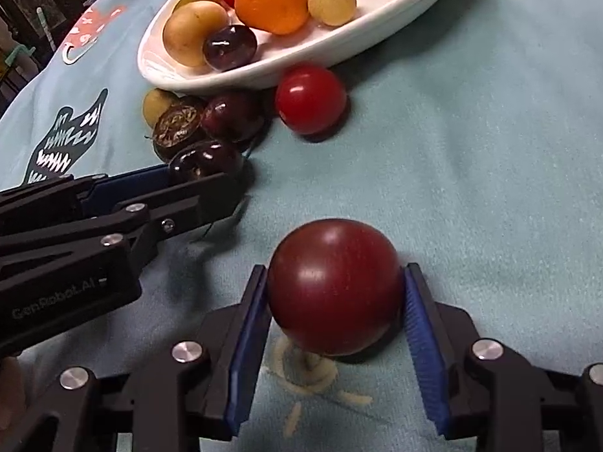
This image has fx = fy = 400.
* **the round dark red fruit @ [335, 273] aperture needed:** 4 cm.
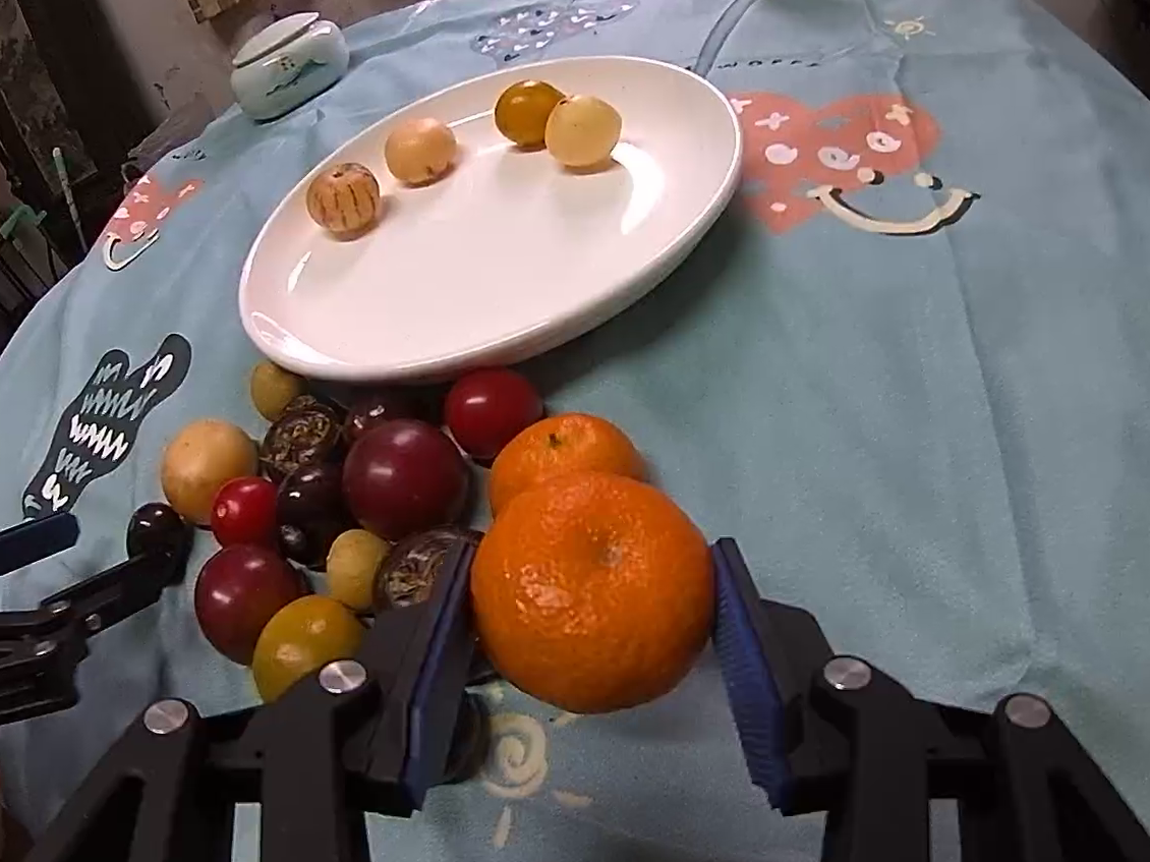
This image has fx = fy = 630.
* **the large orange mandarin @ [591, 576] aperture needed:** 4 cm.
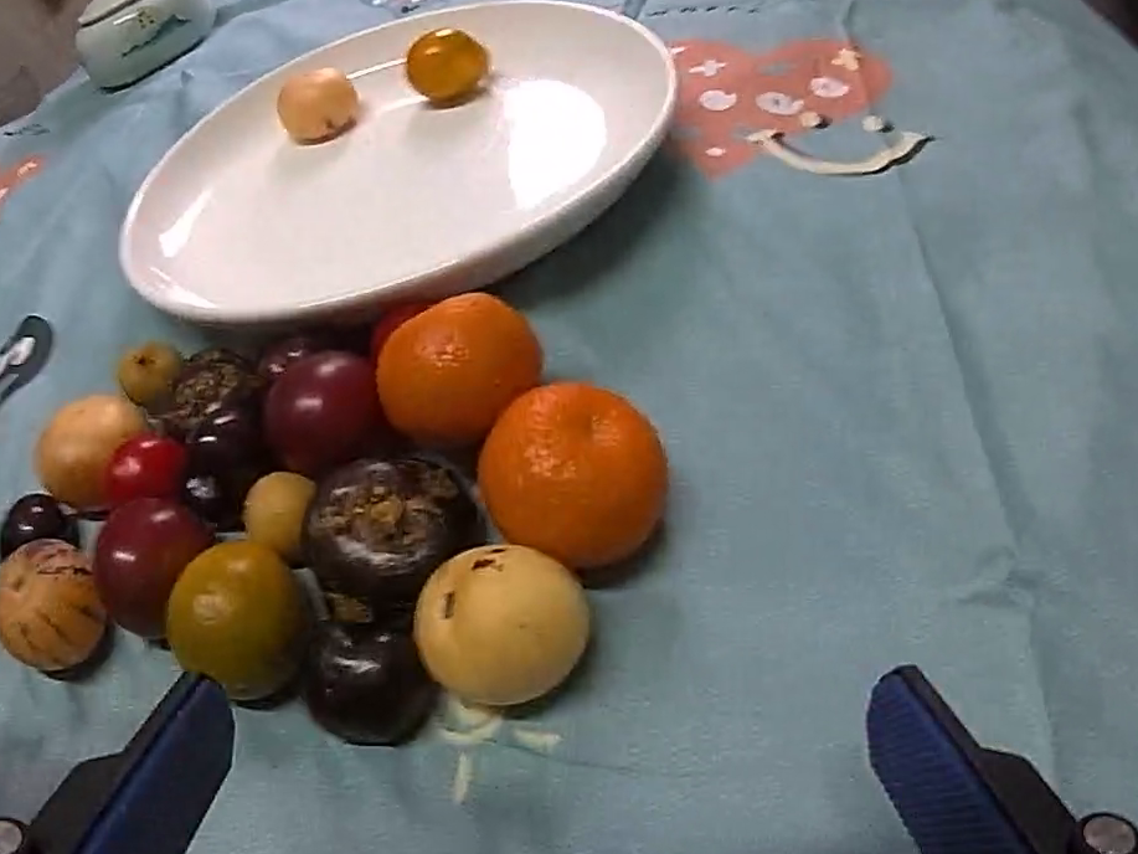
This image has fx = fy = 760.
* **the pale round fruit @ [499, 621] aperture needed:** 4 cm.
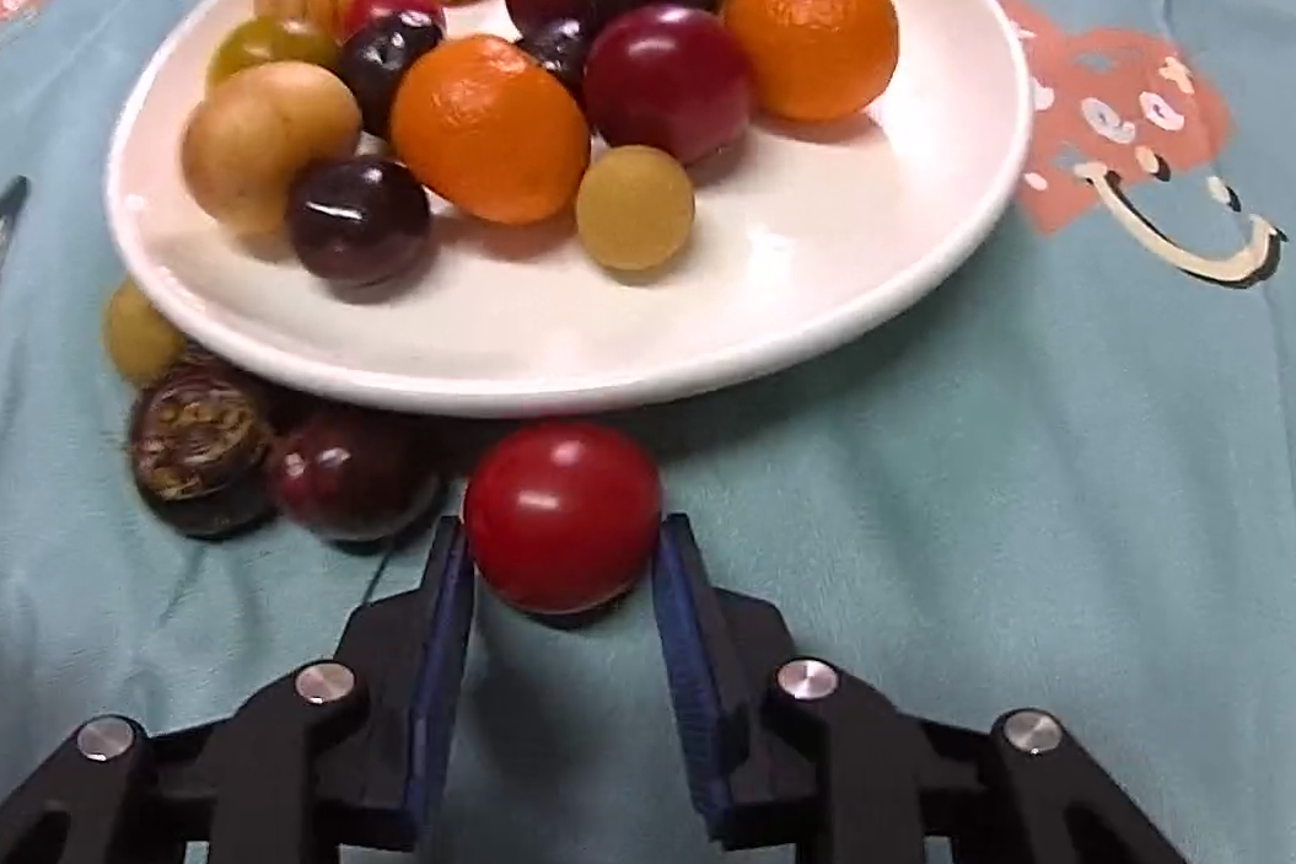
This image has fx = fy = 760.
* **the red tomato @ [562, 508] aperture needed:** 3 cm.
